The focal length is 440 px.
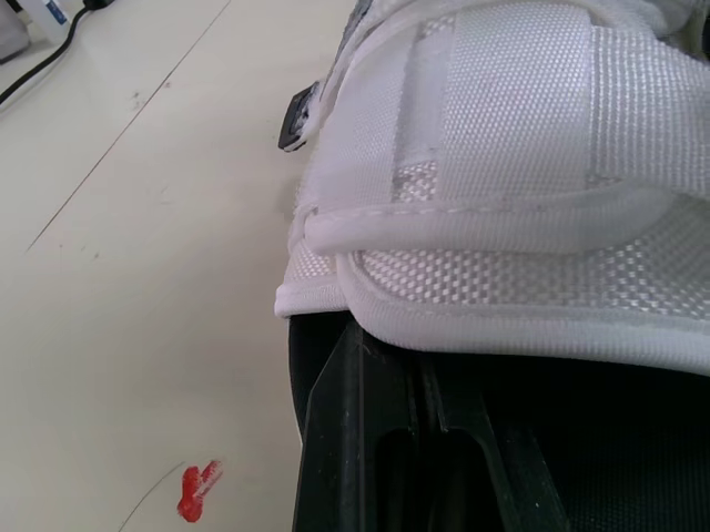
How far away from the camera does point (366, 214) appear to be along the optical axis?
69 millimetres

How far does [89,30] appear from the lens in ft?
1.20

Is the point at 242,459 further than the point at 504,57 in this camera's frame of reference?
Yes

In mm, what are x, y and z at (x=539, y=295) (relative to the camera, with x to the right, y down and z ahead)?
(24, 4, 57)

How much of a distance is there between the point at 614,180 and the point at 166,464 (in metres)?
0.11

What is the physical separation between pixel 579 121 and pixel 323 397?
54mm

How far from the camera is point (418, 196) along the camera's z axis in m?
0.07

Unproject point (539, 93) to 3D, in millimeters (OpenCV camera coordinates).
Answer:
(28, -27, 66)

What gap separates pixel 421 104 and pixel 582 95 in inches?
0.95

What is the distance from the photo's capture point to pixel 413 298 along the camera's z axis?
6.1 cm

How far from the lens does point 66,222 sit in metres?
0.19

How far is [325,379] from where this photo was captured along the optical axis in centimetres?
6.4

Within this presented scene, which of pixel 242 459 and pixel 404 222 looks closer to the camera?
pixel 404 222

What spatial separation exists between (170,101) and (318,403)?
0.23 metres

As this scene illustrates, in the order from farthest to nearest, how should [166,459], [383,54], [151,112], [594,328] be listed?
[151,112] > [166,459] > [383,54] > [594,328]

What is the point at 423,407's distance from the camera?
60 mm

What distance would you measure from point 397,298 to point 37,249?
0.18m

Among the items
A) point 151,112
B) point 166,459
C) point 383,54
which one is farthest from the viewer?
point 151,112

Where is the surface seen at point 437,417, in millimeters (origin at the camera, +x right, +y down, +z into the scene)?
(11, 20, 58)

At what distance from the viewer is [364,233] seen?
2.68 inches

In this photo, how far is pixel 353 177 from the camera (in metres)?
0.07

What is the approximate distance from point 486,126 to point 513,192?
0.040 ft
